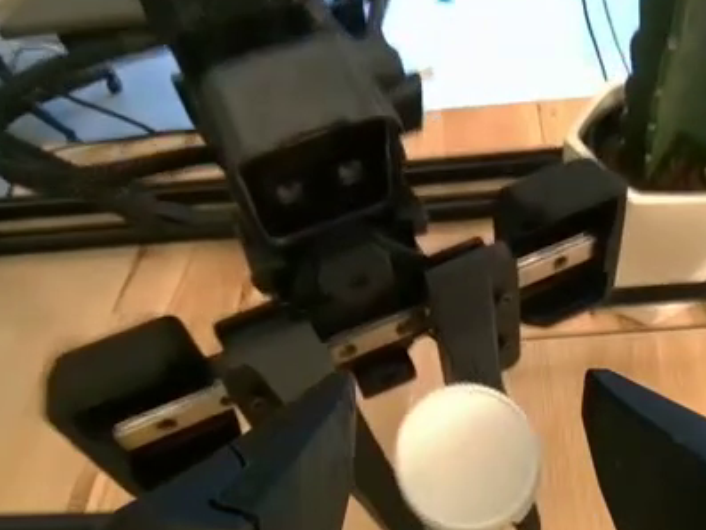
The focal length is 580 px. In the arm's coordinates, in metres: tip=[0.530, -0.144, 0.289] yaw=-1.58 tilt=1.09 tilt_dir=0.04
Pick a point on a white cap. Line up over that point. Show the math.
White cap: at (466, 465)
Where the gripper would land: (480, 391)
Gap right in the image ≈ -0.004 m
Gap up in the image ≈ -0.013 m
Image right, in the arm's axes = (cos(yaw), sin(yaw)) = (cos(-1.58), sin(-1.58)) = (-0.009, -1.000)
Image up, in the arm's axes = (-sin(yaw), cos(yaw)) = (1.000, -0.009)
Move = gap right × image right + gap up × image up = -0.004 × (-0.009, -1.000) + (-0.013) × (1.000, -0.009) = (-0.013, 0.004) m
Target = tip + move = (0.530, -0.144) + (-0.013, 0.004) = (0.517, -0.140) m
Length of the move = √((-0.013)² + 0.004²) = 0.014 m
Already lined up (within 0.02 m)? 0.014 < 0.02, so yes
